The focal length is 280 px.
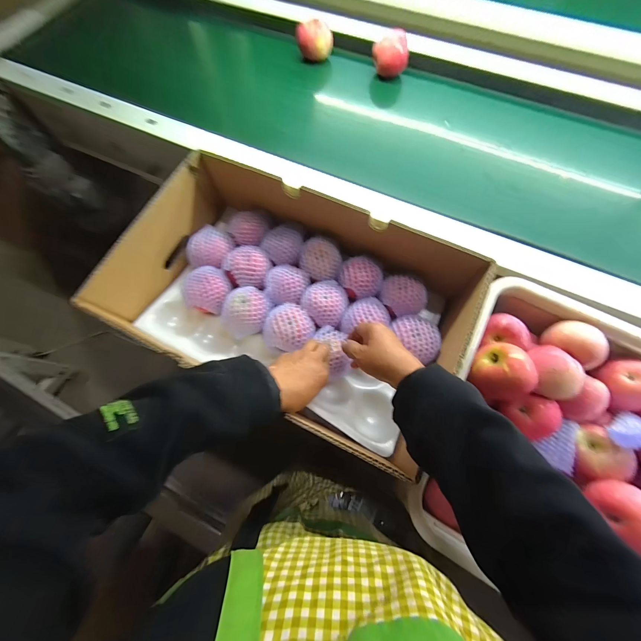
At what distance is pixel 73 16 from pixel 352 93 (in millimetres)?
666

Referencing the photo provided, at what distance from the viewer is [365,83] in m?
0.594

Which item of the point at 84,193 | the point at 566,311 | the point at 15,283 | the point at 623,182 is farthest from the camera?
the point at 15,283

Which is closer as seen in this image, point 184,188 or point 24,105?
point 184,188

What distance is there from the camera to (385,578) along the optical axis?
7.31 inches

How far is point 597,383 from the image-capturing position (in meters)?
0.354

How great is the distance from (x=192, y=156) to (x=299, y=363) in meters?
0.372

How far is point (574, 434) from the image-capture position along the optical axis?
35.3cm

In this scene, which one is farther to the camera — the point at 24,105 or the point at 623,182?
the point at 623,182

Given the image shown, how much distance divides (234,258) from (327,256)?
155 millimetres

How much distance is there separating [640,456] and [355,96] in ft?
2.612

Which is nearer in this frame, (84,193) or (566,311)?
(566,311)

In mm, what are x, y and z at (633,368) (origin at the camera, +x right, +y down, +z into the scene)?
(407, 62, 358)

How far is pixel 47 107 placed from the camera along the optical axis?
60.9 cm

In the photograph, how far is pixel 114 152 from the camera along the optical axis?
2.230ft

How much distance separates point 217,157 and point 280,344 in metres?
0.314

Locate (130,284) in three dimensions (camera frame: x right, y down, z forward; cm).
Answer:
(-30.1, -5.6, 43.6)

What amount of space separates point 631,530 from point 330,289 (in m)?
0.440

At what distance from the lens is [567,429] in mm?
360

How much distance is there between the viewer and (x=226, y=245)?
48.4 centimetres

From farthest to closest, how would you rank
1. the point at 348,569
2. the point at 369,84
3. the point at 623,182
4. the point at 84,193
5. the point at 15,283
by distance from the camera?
the point at 15,283 > the point at 623,182 > the point at 84,193 > the point at 369,84 > the point at 348,569

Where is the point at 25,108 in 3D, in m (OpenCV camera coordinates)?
(-0.637, -0.459, 0.595)

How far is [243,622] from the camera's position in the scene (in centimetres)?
15.2
